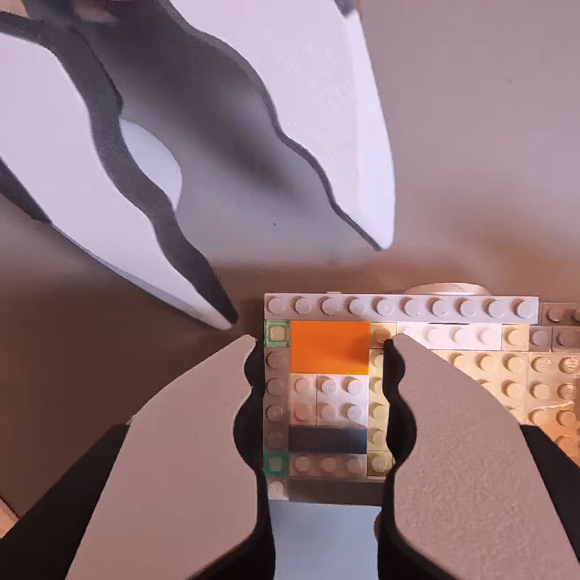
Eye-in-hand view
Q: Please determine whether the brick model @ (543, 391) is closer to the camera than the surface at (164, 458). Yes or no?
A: no
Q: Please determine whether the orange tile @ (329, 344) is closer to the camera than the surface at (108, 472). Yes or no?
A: no
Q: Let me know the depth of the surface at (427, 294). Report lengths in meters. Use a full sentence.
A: The depth of the surface at (427, 294) is 0.146 meters.
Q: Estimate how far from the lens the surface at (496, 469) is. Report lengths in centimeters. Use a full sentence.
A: From the lens, the surface at (496, 469) is about 7.6 centimeters away.
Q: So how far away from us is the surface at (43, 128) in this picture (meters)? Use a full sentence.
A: The surface at (43, 128) appears at a camera distance of 0.121 meters.
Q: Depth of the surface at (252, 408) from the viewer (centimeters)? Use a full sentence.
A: The distance between the lens and the surface at (252, 408) is 10.2 centimeters.
